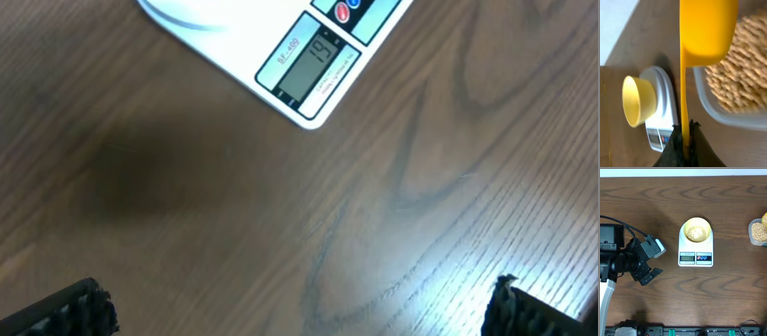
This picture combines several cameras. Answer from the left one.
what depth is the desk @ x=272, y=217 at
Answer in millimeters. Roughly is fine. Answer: 310 millimeters
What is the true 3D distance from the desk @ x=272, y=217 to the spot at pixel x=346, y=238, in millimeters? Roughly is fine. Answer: 59 millimeters
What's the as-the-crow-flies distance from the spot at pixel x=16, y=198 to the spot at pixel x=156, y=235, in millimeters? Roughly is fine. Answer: 117 millimeters
